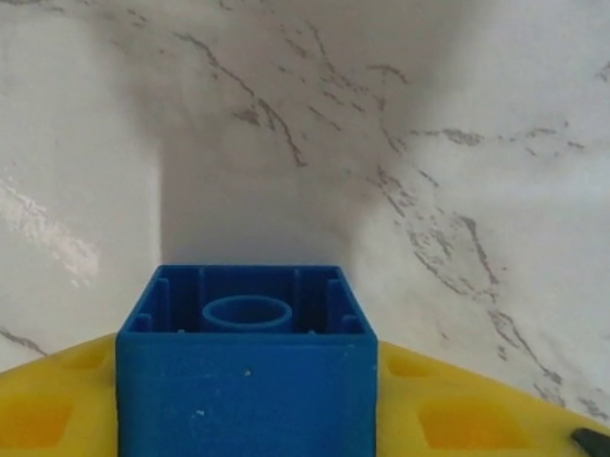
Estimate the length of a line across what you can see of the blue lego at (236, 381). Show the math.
Real size ≈ 3.1 cm
Opposite edges: (117, 381), (376, 381)
Size in the image = 376 − 117 = 259 px
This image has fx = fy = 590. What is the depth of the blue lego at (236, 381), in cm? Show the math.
Depth = focal length × real size / size in the image = 590 × 3.1 / 259 = 7.1 cm
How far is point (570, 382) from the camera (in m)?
0.102
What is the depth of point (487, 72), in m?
0.100
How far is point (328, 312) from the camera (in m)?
0.093
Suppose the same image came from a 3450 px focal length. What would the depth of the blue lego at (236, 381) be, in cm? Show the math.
Depth = focal length × real size / size in the image = 3450 × 3.1 / 259 = 41.3 cm
